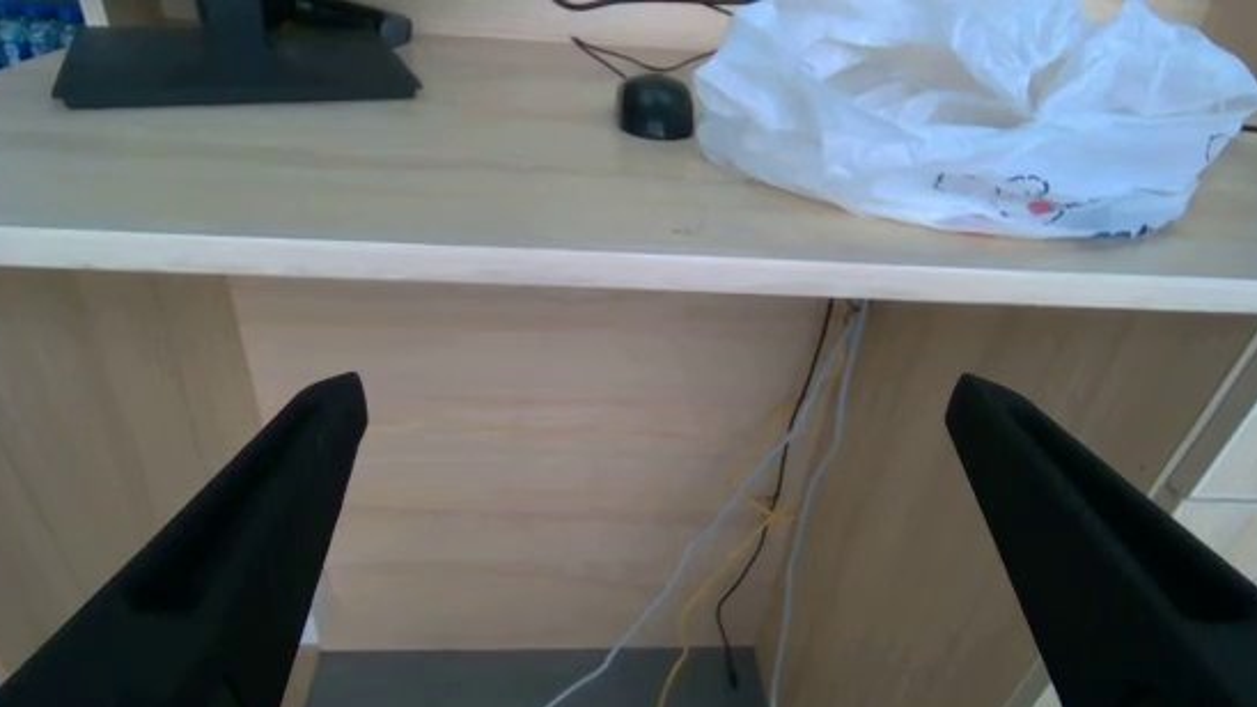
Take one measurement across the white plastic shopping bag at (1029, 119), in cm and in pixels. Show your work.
Real size ≈ 32.2 cm
Opposite edges: (703, 119), (1244, 119)
Apparent size = 1244 - 703 = 541 px
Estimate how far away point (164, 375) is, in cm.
72.7
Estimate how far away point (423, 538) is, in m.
1.128
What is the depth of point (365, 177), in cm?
40.0
